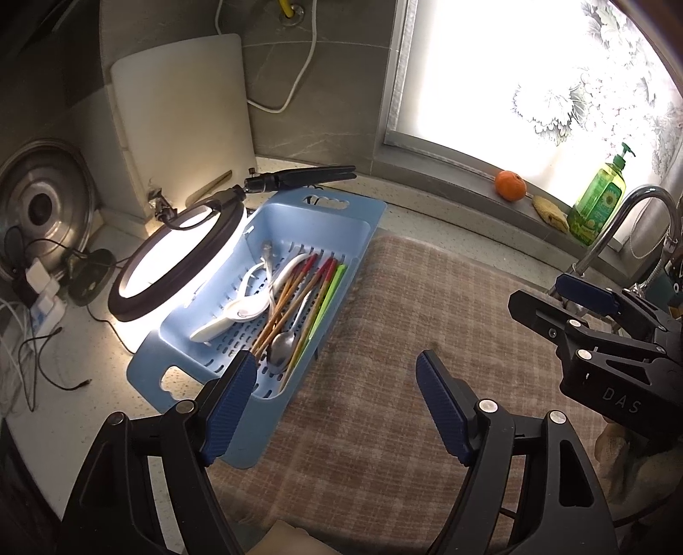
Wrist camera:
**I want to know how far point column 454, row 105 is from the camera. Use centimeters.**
41.5 cm.

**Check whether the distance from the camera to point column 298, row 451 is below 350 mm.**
Yes.

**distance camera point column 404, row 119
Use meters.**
0.485 m.

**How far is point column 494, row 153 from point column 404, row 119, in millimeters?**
219 mm.

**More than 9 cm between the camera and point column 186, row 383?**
Yes.

